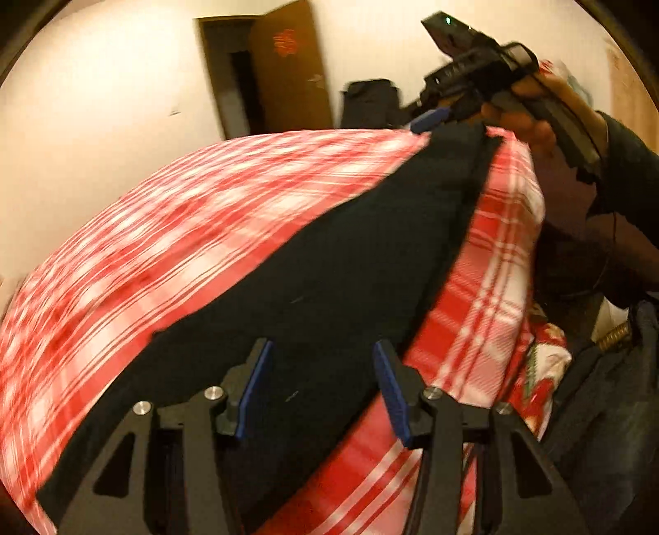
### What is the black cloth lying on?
The black cloth is lying on the red and white plaid bed.

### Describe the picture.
A black garment is spread over a red and white plaid bed, with open gripper jaws in the foreground, a hand holding another gripper device at the upper right, and an open brown door in the background.

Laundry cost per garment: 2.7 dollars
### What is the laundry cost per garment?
The laundry cost is 2.7 dollars per garment.

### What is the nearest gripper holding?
The nearest gripper isn't holding anything; its jaws are open and empty.

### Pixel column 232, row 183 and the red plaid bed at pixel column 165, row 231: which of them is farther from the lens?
pixel column 232, row 183

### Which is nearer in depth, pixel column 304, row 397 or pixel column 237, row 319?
pixel column 304, row 397

